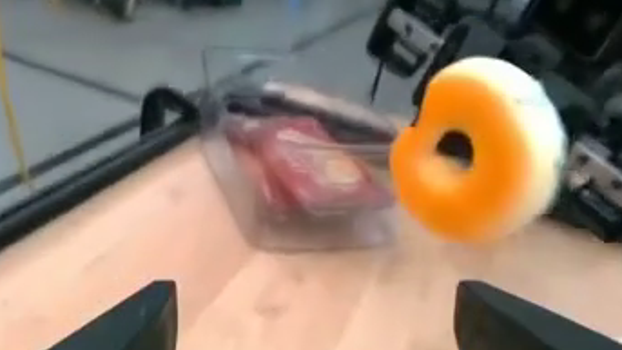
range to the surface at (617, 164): 305 mm
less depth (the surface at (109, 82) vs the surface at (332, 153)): the surface at (332, 153)
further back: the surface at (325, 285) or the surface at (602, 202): the surface at (325, 285)
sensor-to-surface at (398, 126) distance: 776 mm
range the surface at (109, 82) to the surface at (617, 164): 3157 mm
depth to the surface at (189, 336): 388 mm
